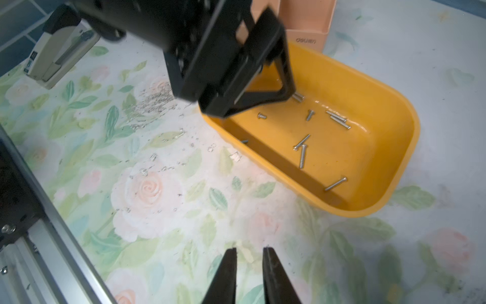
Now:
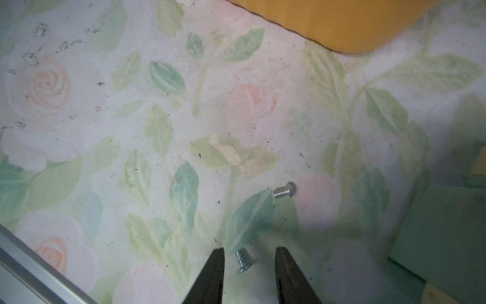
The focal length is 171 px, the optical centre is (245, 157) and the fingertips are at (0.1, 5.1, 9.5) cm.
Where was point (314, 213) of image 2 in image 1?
out of view
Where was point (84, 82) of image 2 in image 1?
[170, 192]
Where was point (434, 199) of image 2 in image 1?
out of view
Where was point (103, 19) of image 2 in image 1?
[188, 158]
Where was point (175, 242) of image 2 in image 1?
out of view
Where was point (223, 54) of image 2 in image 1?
[251, 192]
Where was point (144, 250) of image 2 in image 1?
out of view
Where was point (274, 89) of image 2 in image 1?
[277, 218]
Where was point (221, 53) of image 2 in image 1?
[250, 191]
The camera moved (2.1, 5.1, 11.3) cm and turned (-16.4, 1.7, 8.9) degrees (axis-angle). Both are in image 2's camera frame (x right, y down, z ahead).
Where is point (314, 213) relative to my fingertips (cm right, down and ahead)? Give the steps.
Match in image 1: out of view, so can't triangulate
Estimated depth ~ 12.3 cm
Right of the camera ~ 5.0 cm
Down from the camera ~ 3.8 cm
Offset = (right, down, depth) - fingertips = (5.0, 3.8, 12.3) - (0.1, 5.1, 9.5) = (4.9, -1.3, 2.8) cm
Between the fingers? no
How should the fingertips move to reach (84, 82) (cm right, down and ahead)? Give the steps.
Match in image 1: (170, 192)
Lens distortion: small
Without the rotation = (170, 192) rotated by (16.4, -1.7, -8.9) degrees = (168, 154)
Shift in x = 168 - 84 = 84 px
Pixels from centre = 168 - 245 = -77 px
Depth = (focal length * move right - pixels from centre * move ahead) / shift = (171 * 2.1 - (-77) * 11.3) / 84 = (359.1 - (-870.1)) / 84 = 1229.2 / 84 = 14.6 cm
Right of the camera ~ -13.8 cm
Down from the camera ~ -6.0 cm
Offset = (right, down, depth) - fingertips = (-13.8, -6.0, 14.6) - (0.1, 5.1, 9.5) = (-13.9, -11.1, 5.1) cm
Between the fingers? no
